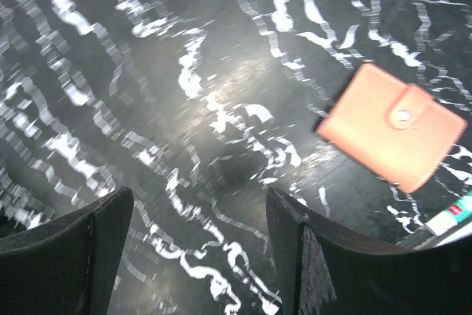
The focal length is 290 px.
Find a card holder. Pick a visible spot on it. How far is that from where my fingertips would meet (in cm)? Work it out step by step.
Where the fingertips would meet: at (197, 194), depth ≈ 14.9 cm
Card holder: at (386, 128), depth ≈ 25.5 cm
Ahead = object depth - fingertip depth = 25.5 - 14.9 = 10.6 cm
Right of the fingertips ≈ 16.5 cm
Down from the fingertips ≈ -4.7 cm
Total distance = √(ahead² + right² + down²) = √(10.6² + 16.5² + (-4.7)²) = 20.2 cm
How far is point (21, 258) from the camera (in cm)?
6.2
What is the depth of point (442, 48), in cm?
25.6
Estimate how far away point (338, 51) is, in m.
0.27
